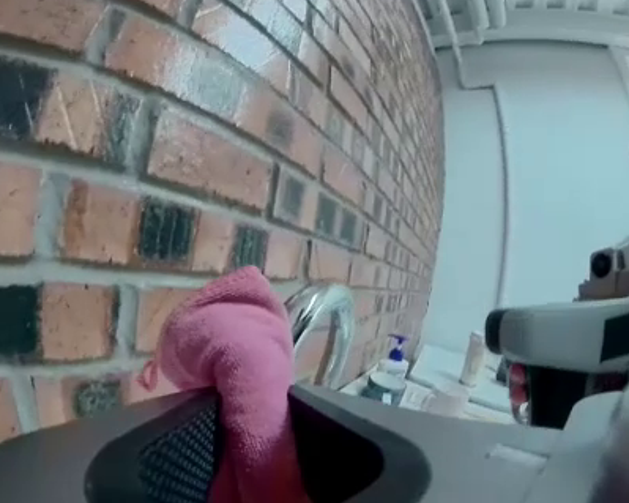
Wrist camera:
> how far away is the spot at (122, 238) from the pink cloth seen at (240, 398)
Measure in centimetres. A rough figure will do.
12 cm
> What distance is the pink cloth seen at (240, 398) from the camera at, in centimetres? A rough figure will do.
8 cm
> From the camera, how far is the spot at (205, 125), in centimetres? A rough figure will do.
15 cm
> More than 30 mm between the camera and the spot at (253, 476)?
yes
